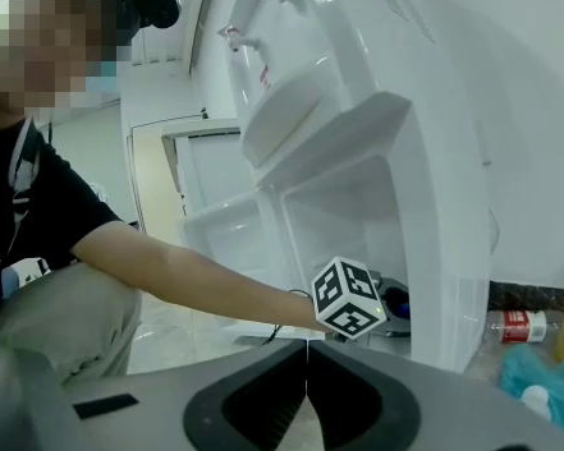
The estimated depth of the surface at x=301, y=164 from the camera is 9 inches.
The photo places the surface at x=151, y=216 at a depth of 74 inches.
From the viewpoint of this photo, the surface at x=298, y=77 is 6 inches away.
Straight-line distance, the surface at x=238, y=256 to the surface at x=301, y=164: 12 inches.
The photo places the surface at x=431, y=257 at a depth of 5 inches.
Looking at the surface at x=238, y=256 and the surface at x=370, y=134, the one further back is the surface at x=238, y=256.
